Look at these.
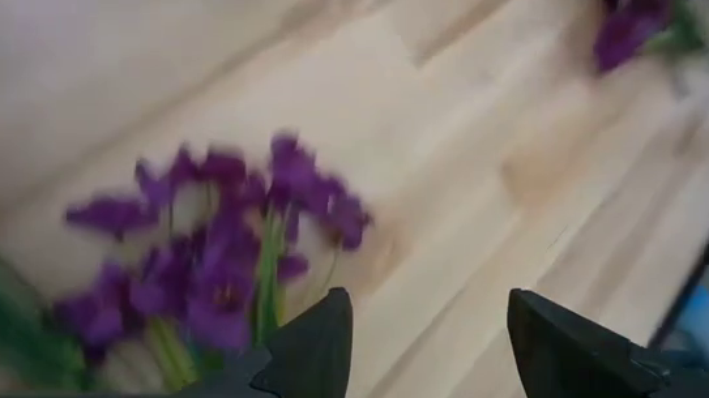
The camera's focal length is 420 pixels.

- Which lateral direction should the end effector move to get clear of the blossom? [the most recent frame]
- right
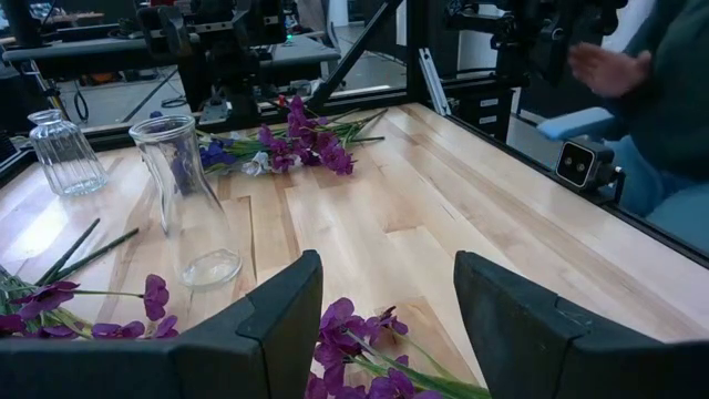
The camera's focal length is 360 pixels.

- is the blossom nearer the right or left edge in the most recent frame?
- left
